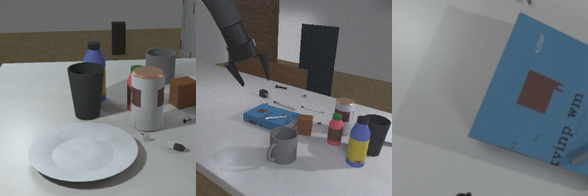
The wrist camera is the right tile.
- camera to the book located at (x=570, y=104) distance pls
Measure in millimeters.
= 237
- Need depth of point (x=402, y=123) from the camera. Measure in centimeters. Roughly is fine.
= 27
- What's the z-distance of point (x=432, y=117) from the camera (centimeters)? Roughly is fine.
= 27
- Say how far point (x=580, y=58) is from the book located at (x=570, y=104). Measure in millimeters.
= 48
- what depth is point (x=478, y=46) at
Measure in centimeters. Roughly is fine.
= 27
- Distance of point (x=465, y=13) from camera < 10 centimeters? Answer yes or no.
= no
